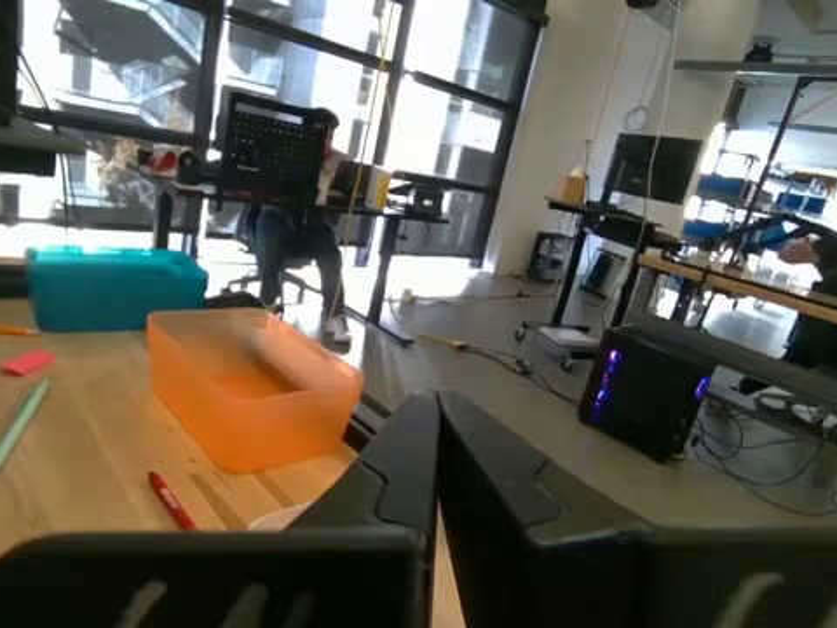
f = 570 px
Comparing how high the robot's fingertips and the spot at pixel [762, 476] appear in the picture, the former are higher.
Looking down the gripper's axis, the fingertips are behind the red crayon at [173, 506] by 21 centimetres.
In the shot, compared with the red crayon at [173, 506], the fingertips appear higher.
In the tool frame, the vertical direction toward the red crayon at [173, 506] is down.
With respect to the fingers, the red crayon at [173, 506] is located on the left.
